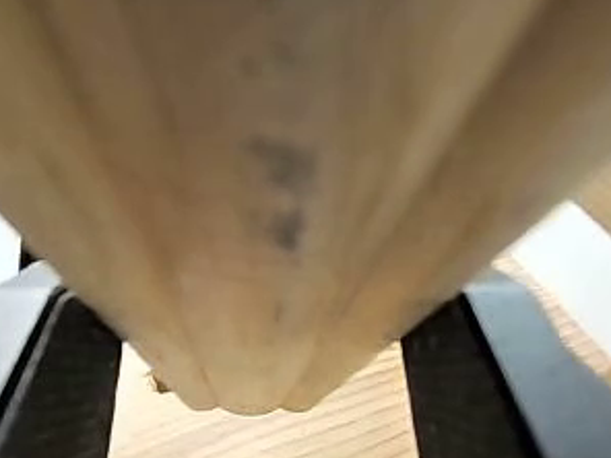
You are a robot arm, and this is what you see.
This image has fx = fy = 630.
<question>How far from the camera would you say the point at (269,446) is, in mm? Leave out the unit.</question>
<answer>261</answer>
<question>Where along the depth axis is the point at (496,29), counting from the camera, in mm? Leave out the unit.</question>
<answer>54</answer>
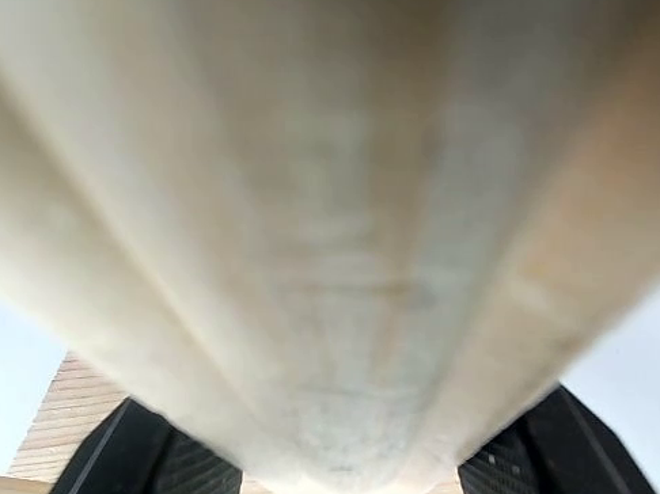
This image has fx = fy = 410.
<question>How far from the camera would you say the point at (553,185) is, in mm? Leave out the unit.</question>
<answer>51</answer>
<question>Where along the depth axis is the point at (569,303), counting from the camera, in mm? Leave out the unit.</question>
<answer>51</answer>
